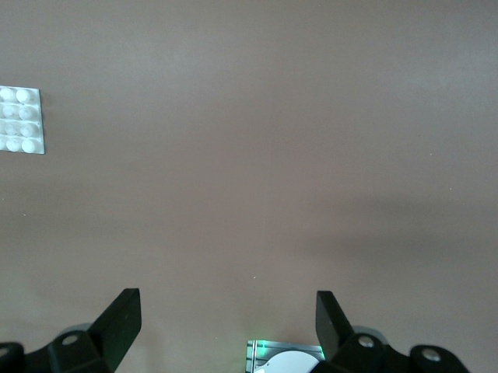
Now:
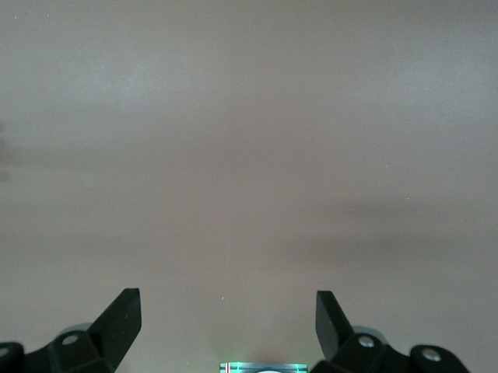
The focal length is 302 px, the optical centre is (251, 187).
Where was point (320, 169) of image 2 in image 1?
[361, 154]
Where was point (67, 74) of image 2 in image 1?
[115, 49]
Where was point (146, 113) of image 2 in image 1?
[190, 90]
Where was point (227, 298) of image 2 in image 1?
[259, 278]
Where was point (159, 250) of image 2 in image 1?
[195, 227]
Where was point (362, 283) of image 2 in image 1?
[396, 271]
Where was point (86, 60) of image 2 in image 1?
[134, 35]
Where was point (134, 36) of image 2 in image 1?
[182, 12]
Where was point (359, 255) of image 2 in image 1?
[395, 243]
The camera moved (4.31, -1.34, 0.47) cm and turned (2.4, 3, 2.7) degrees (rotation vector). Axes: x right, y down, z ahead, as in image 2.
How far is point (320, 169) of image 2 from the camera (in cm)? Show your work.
Same point in image 1: (361, 154)
Lens distortion: small
Corrected for the turn = (361, 154) rotated by (-2.4, -3, -2.7) degrees = (342, 163)
Shift in x = 342 - 320 = 22 px
Pixels from centre = 342 - 251 = 91 px
Depth = (focal length * move right - pixels from centre * move ahead) / shift = (302 * 4.31 - 91 * 0.47) / 22 = (1301.62 - 42.77) / 22 = 1258.85 / 22 = 57.2 cm
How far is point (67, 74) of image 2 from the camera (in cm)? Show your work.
Same point in image 1: (115, 49)
Lens distortion: small
Corrected for the turn = (115, 49) rotated by (-2.4, -3, -2.7) degrees = (92, 68)
Shift in x = 92 - 67 = 25 px
Pixels from centre = 92 - 251 = -159 px
Depth = (focal length * move right - pixels from centre * move ahead) / shift = (302 * 4.31 - (-159) * 0.47) / 25 = (1301.62 - (-74.73)) / 25 = 1376.35 / 25 = 55.1 cm
